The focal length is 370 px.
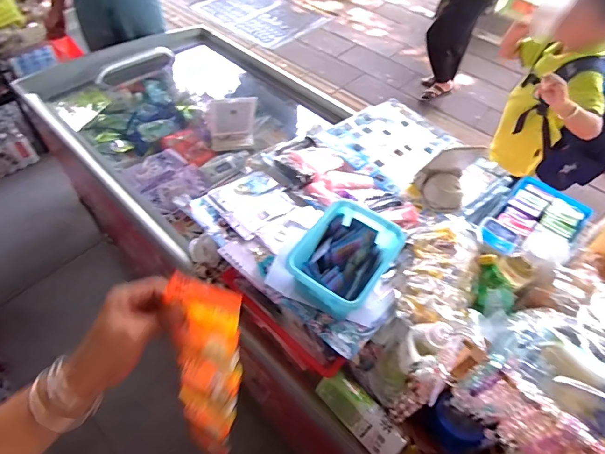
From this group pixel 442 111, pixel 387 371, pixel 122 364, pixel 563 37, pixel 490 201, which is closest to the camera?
pixel 122 364

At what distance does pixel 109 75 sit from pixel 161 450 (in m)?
1.319

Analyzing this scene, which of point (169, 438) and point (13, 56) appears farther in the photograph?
point (13, 56)

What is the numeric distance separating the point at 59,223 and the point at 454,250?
1823 mm

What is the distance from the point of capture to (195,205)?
77.6 centimetres

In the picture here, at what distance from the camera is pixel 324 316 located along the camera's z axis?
0.663m

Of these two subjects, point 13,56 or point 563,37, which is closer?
point 563,37

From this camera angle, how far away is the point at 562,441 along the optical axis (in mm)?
394

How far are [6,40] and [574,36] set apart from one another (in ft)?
7.119

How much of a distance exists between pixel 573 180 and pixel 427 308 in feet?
3.711

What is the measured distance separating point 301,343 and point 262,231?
0.236m

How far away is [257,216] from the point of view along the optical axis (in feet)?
2.612

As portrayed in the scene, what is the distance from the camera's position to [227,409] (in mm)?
487

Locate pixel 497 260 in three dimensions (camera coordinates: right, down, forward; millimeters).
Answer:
(373, 64, 744)

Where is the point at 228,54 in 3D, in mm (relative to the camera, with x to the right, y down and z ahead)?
(-315, -718, 1527)

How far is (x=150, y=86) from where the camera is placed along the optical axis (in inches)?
52.03

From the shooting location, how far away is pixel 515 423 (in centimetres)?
41.8

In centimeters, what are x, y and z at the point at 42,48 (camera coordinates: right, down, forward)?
(-125.4, -85.8, 169.5)

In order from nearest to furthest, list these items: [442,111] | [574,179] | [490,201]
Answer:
[490,201], [574,179], [442,111]

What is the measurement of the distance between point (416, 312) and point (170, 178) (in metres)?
0.854

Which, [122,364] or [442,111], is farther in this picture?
[442,111]

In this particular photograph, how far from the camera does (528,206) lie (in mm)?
899

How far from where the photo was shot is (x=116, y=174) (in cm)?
113.2
